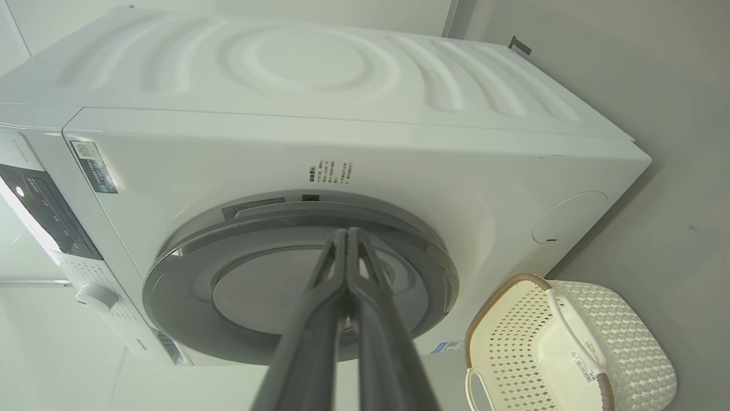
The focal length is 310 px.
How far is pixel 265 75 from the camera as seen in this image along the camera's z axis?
1.289ft

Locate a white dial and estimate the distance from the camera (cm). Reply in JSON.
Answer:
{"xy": [97, 297], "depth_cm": 42.3}

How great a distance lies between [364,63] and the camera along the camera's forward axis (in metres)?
0.483

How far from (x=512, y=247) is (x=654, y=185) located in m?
0.206

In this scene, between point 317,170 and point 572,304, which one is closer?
point 317,170

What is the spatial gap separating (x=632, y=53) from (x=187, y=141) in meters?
0.632

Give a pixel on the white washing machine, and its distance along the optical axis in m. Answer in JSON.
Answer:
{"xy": [327, 78], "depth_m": 0.421}

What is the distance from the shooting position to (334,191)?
1.174ft

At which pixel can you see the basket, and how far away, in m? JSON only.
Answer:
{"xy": [630, 345], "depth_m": 0.402}

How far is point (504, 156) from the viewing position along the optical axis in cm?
36.7

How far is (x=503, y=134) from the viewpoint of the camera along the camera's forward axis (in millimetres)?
397

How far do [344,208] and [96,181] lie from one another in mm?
258

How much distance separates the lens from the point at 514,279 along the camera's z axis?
1.677ft

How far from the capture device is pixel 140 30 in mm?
442

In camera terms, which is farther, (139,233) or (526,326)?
(526,326)

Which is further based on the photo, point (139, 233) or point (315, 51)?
point (315, 51)

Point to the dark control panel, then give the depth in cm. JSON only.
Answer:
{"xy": [40, 206], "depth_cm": 31.4}

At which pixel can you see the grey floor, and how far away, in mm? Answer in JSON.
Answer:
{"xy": [675, 97], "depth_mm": 417}

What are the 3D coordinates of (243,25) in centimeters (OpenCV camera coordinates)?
(-20.7, -30.7, 50.7)

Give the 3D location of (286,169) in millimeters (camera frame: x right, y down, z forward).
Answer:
(-85, -39, 329)

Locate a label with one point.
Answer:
[582, 365]

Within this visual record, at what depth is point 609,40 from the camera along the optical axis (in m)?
0.510

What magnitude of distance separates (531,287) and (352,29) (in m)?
0.566
